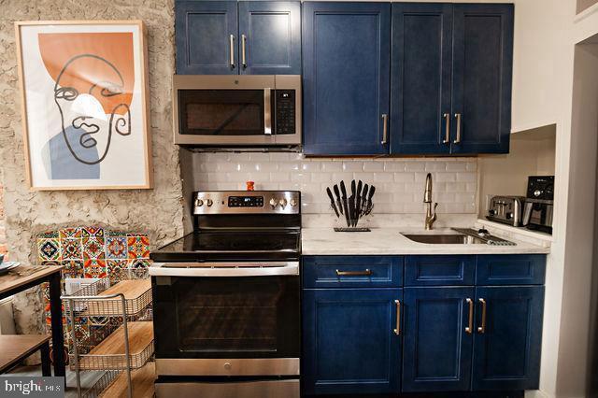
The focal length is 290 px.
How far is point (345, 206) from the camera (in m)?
2.11
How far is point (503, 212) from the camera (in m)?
1.88
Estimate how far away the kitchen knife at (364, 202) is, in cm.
213.5
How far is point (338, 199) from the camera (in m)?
2.12
